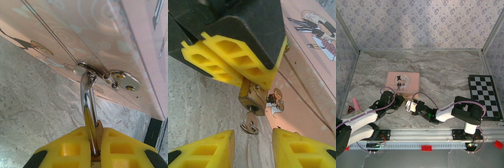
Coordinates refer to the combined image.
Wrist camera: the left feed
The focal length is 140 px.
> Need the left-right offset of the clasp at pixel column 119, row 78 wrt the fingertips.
Right: 1.2cm
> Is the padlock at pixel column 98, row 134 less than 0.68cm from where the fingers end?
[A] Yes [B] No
B
